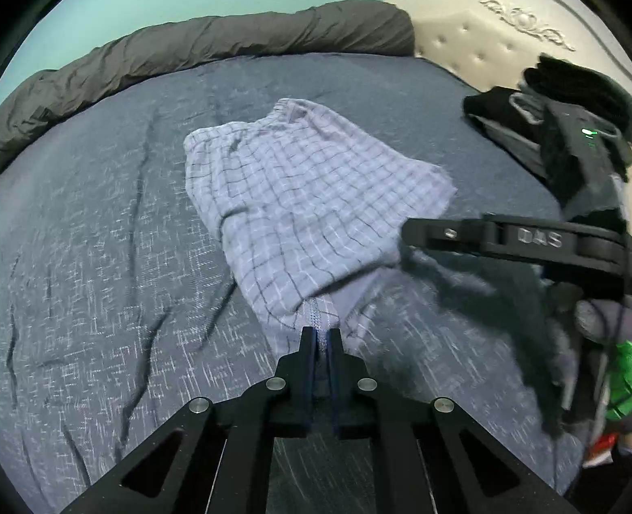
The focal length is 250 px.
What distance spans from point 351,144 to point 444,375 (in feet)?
0.815

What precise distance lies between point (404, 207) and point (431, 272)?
68 mm

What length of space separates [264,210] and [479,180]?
11.67 inches

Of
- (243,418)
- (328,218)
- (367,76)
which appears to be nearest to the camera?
(243,418)

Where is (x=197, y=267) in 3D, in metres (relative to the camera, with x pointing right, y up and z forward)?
(-0.087, -0.007, 0.168)

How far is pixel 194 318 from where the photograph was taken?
14.7 cm

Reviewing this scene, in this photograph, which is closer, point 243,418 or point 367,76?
point 243,418

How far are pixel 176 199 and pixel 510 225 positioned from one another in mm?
252

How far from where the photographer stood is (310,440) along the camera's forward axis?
112 mm

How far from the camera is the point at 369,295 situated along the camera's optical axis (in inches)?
6.69

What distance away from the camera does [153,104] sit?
1.172ft

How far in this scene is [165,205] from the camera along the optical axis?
0.198 metres

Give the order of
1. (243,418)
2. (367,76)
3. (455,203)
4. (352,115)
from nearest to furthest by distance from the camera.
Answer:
(243,418)
(455,203)
(352,115)
(367,76)

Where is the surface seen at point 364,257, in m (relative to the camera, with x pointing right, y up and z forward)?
(0.035, 0.000, 0.178)

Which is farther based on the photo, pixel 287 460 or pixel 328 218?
pixel 328 218

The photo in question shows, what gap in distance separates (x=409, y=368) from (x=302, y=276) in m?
0.092

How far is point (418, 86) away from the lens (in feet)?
1.766

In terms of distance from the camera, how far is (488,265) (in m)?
0.198

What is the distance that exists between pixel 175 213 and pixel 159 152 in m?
0.130

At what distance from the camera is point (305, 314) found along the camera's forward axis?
0.140 m

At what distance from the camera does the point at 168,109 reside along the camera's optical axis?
33.6cm

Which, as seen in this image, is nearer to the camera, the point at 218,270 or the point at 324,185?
the point at 218,270

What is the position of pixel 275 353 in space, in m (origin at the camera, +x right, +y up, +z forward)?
(-0.024, -0.057, 0.138)
